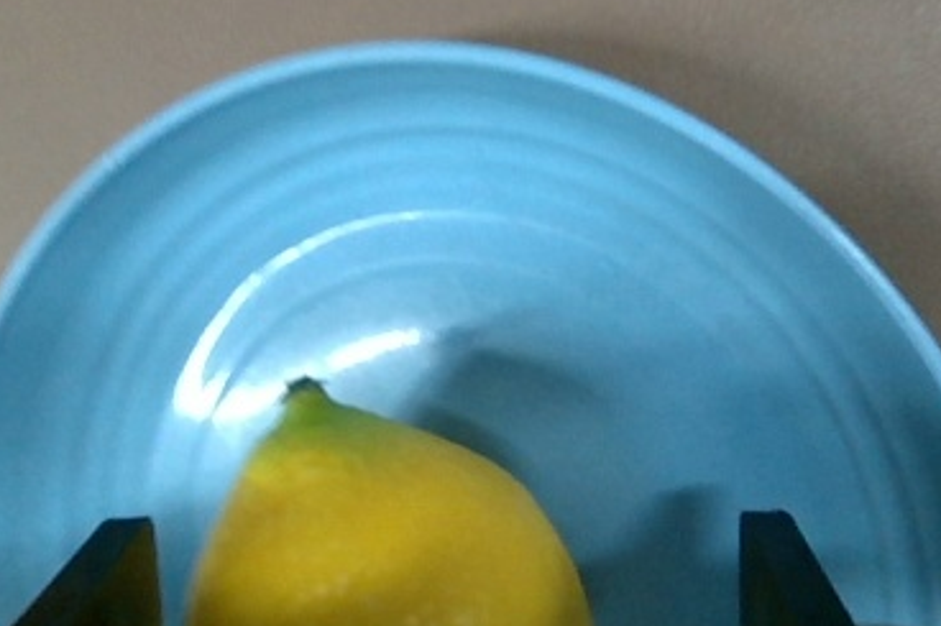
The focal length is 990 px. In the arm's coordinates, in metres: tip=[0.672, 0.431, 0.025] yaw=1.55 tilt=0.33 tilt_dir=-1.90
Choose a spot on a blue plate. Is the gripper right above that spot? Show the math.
Blue plate: pixel (520, 259)
Spot straight below the gripper: (452, 527)
Gap right in the image ≈ 0.008 m
Gap up in the image ≈ 0.043 m
Image right, in the arm's axes = (cos(yaw), sin(yaw)) = (cos(1.55), sin(1.55)) = (0.021, 1.000)
Image up, in the arm's axes = (-sin(yaw), cos(yaw)) = (-1.000, 0.021)
Move = gap right × image right + gap up × image up = 0.008 × (0.021, 1.000) + 0.043 × (-1.000, 0.021) = (-0.043, 0.009) m
Goal = tip + move = (0.672, 0.431) + (-0.043, 0.009) = (0.629, 0.440) m
Distance to move = √((-0.043)² + 0.009²) = 0.044 m
Lined up (within 0.02 m)? 0.044 ≥ 0.02, so no
